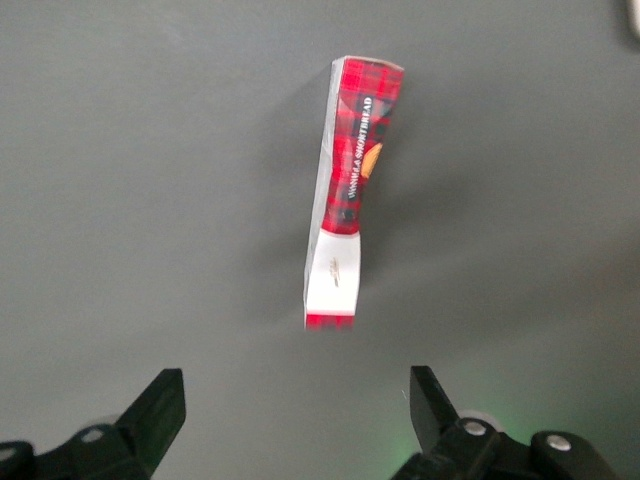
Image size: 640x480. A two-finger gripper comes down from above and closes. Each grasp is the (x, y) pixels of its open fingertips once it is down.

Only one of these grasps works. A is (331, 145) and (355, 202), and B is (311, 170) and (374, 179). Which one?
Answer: B

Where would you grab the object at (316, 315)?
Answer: [[307, 199], [368, 206]]

